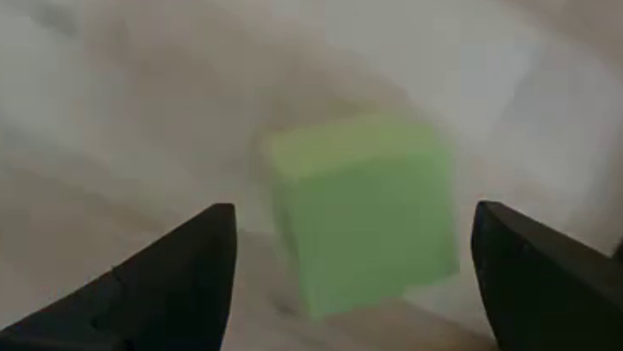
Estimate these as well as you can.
Report the depth value at the lime green cube near column 361, row 214. Tell me briefly. It's 94 millimetres away.
Which object has the greater depth, the surface at column 160, row 180 or the surface at column 499, row 177? Tell me briefly. That would be the surface at column 499, row 177.
Not the pixel distance, the real one: how far is the surface at column 187, row 126 from the lime green cube near column 361, row 214? Tell me briefly. Best guess: 40 millimetres.
Please report the distance between the lens and the surface at column 215, row 98. Tell me briefly. Estimated at 107 millimetres.
What's the 3D distance the surface at column 104, row 153 to the surface at column 215, row 98? Tell me briefly. 24 millimetres or so.
How far back from the lens is the surface at column 187, row 126? Tell me briefly. 108 millimetres from the camera.
Compute the depth of the surface at column 262, row 10 in camera coordinates. Tell me briefly. The depth is 105 millimetres.
Work out how far the surface at column 497, row 20 is from the camera's viewpoint. Tell me briefly. 118 millimetres.
